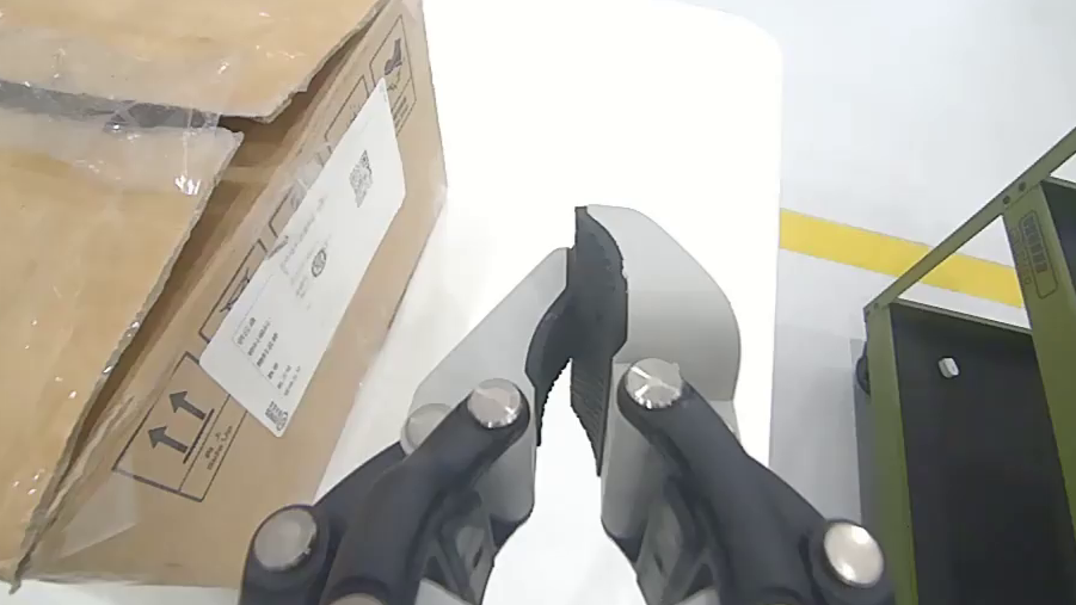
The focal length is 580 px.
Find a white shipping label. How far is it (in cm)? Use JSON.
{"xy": [271, 341], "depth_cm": 20.5}
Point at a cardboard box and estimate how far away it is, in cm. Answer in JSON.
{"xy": [96, 105], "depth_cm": 16.8}
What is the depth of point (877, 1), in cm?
164.2
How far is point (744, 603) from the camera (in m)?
0.061
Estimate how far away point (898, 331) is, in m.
0.933
